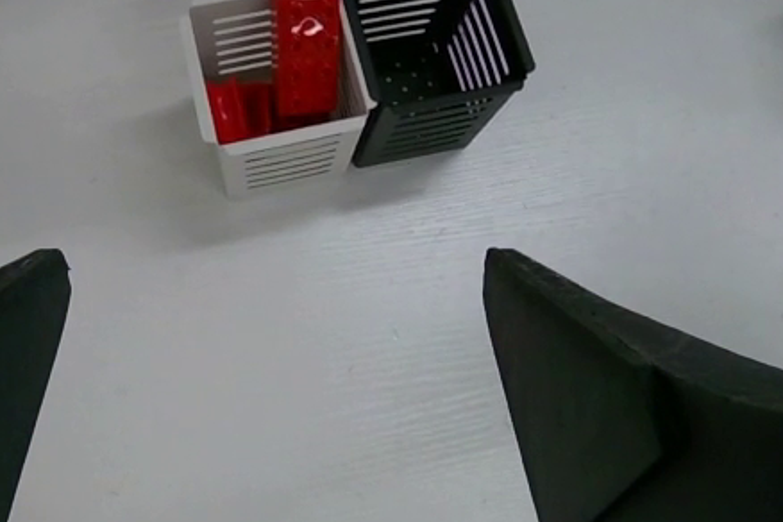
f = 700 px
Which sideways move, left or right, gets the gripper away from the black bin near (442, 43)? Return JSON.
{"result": "left"}
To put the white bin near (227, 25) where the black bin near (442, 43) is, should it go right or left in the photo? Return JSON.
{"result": "right"}
